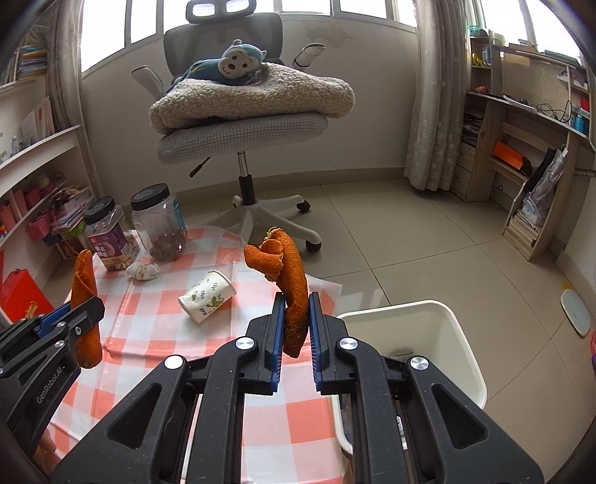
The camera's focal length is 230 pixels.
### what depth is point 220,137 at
45.8 centimetres

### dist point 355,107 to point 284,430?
141.9 centimetres

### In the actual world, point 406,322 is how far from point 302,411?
23.2 centimetres

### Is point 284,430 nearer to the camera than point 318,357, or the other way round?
point 318,357

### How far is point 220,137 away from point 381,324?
50.0 centimetres

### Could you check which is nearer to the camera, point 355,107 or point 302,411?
point 302,411

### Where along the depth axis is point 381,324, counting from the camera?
34.8 centimetres

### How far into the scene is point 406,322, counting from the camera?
35.2 centimetres

